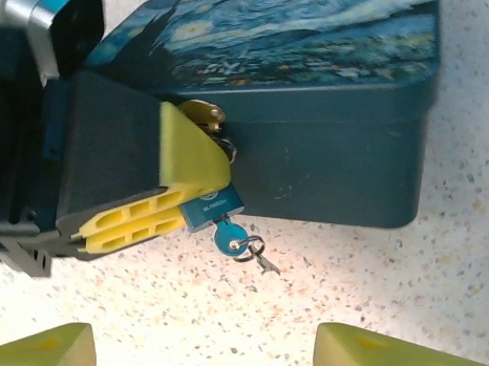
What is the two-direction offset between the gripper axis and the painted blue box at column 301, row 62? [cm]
Right by 3.8 centimeters / up by 4.7 centimeters
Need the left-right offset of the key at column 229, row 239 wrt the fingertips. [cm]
Right by 1.1 centimeters
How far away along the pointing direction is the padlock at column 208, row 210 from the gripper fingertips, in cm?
7.8 centimeters
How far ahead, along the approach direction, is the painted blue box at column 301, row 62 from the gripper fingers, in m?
0.096 meters
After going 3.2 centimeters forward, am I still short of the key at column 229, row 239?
Yes
